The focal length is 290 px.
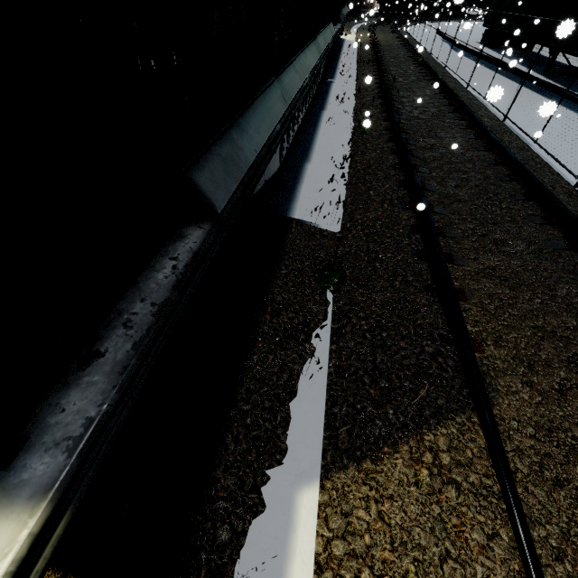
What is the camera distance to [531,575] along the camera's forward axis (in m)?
1.62

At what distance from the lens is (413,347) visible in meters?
2.77

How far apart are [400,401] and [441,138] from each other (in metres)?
6.87

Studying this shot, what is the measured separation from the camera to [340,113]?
7312 millimetres

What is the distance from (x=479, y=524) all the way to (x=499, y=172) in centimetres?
610

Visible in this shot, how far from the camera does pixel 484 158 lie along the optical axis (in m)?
6.09

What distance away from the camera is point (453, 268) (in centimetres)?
361

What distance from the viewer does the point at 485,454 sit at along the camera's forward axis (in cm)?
212

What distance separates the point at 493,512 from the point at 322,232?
335 cm

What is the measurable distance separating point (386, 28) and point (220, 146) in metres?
34.5

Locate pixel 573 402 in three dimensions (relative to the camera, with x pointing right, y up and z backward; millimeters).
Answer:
(2413, -960, -2447)

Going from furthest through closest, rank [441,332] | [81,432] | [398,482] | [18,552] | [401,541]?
[441,332], [398,482], [401,541], [81,432], [18,552]

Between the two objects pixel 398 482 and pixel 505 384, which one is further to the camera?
pixel 505 384

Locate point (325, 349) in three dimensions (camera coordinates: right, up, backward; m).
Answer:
(0.37, -0.60, -2.91)

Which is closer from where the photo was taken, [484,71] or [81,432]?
[81,432]

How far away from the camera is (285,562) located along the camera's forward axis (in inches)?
71.6

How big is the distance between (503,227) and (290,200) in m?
3.23

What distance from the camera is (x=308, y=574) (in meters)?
1.78

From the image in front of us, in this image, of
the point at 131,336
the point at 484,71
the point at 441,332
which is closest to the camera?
the point at 131,336

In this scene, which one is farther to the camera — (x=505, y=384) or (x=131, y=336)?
(x=505, y=384)

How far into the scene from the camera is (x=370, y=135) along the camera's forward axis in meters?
6.91

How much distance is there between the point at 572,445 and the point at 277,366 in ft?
7.77

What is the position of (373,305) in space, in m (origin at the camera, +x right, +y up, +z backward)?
(0.93, -0.18, -3.19)
